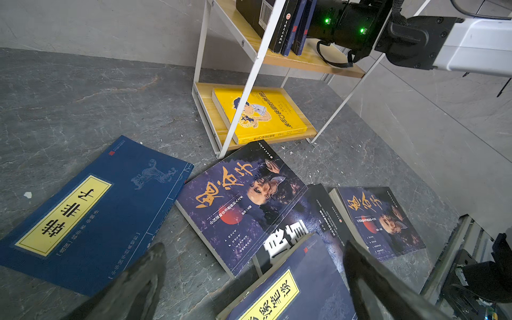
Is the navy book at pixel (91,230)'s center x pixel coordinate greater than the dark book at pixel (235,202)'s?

no

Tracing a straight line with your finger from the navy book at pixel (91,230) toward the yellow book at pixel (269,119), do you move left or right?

right

